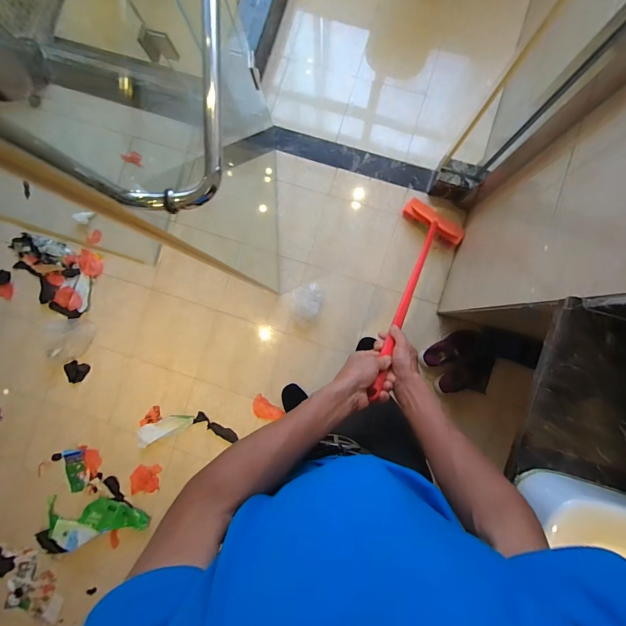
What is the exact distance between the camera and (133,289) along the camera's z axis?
1304mm

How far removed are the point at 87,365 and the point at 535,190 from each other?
5.385 feet

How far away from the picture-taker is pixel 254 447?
1.198 feet

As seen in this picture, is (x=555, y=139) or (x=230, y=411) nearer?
(x=555, y=139)

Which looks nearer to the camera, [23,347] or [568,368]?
[568,368]

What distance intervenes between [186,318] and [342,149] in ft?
3.043

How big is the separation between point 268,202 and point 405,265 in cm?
60.4

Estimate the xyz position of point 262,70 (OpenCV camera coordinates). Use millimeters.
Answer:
(-198, -954, 1235)

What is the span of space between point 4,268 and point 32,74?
2.406 feet

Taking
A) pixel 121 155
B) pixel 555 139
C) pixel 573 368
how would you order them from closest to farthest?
pixel 573 368, pixel 555 139, pixel 121 155

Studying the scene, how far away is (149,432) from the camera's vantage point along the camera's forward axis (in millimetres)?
1221

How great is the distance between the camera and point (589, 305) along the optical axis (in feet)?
1.685

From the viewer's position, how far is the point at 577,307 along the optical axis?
52.3 centimetres

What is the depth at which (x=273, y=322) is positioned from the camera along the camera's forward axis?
1291mm

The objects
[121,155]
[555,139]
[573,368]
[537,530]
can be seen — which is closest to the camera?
[537,530]

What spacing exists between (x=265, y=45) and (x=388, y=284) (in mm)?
1025

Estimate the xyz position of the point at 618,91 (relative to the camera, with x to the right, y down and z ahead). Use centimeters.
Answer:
(56.9, -41.3, 58.6)

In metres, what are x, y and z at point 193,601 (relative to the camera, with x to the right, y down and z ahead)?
(-0.085, 0.205, 0.224)

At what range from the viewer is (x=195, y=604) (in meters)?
0.223

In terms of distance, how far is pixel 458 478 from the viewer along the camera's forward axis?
1.296ft

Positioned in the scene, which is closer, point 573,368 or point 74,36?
point 573,368

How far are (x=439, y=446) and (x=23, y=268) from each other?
5.210ft

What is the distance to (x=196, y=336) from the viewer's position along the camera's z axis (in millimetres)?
1302
